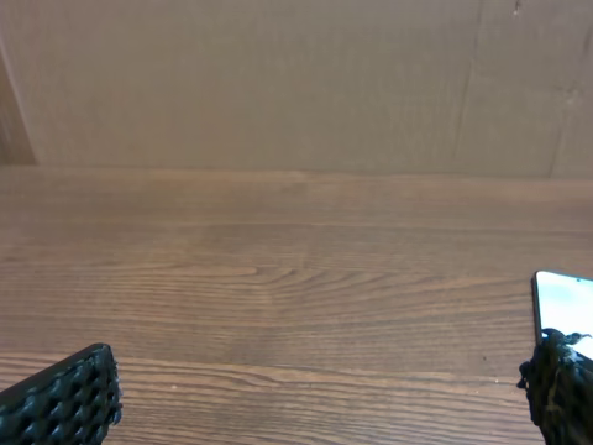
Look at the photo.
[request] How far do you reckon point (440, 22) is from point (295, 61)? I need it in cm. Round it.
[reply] 20 cm
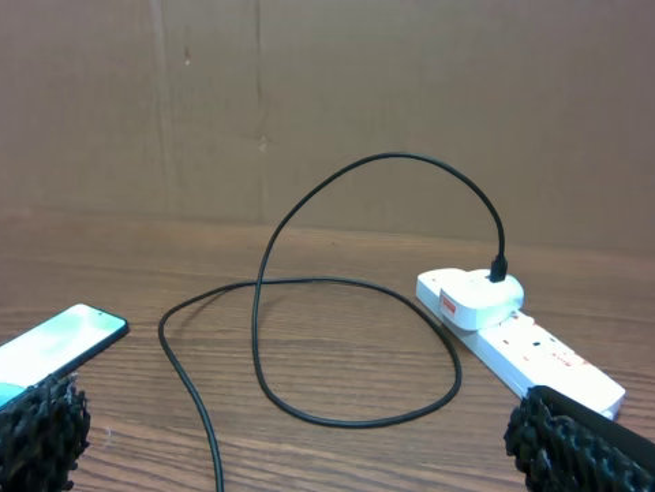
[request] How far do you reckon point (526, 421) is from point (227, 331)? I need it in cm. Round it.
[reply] 35 cm
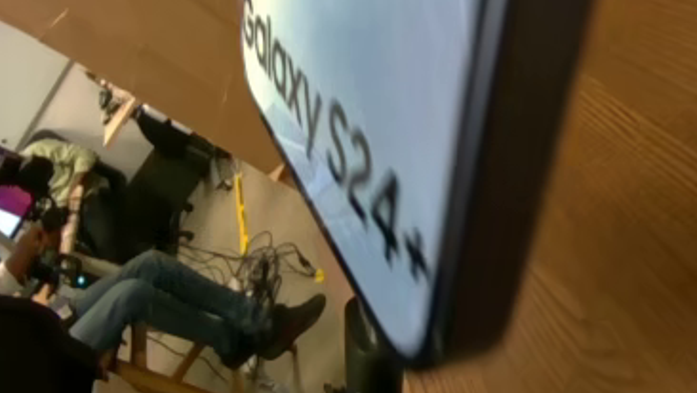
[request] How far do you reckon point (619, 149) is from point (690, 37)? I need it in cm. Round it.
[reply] 13 cm
